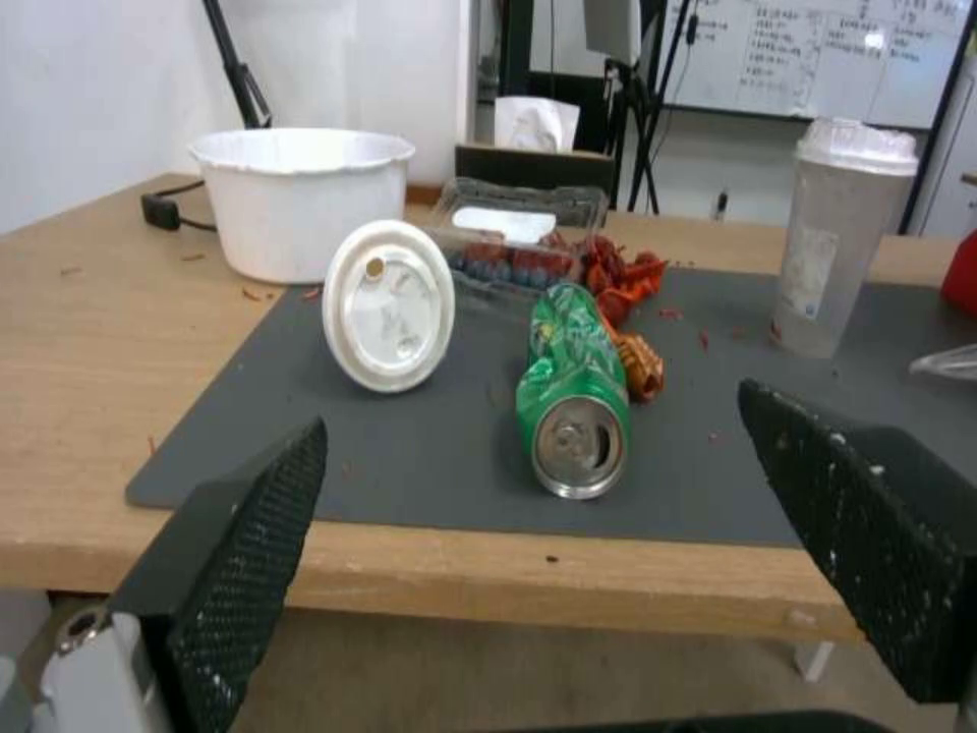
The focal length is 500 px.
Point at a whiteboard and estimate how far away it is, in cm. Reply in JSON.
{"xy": [856, 59], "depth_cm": 232.1}
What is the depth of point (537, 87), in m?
2.65
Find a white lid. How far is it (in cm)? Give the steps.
Pixel: (388, 288)
Endpoints: (323, 305), (454, 305)
Size in the image = 454 - 323 = 131 px
Physical size ≈ 9.0 cm
Distance = focal length · physical size / size in the image = 500 · 9.0 / 131 = 34.4 cm
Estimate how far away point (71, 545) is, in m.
0.24
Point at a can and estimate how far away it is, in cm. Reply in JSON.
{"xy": [571, 393], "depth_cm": 26.7}
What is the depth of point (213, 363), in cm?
38.2
